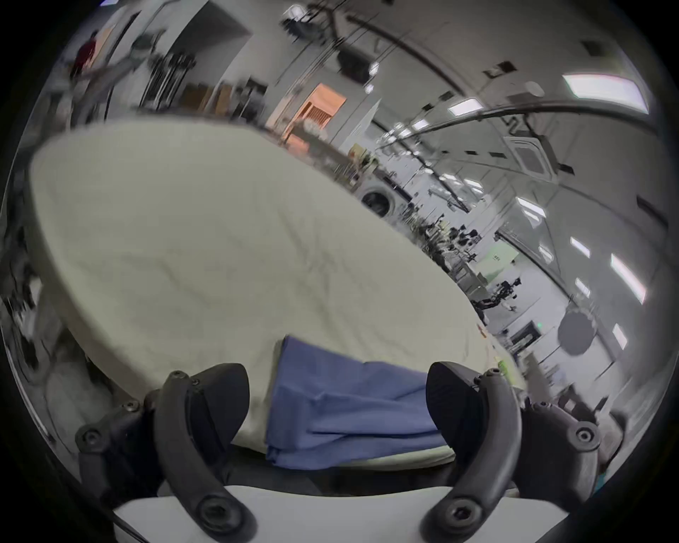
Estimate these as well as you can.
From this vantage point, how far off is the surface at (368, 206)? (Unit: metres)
about 2.371 m
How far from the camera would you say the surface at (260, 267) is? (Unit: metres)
about 0.254 m
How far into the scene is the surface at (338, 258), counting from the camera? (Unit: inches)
about 16.8 in
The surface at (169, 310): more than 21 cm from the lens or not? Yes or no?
no
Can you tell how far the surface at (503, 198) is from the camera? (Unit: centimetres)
about 562.7 cm
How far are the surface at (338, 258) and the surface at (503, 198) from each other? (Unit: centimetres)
about 855.4 cm
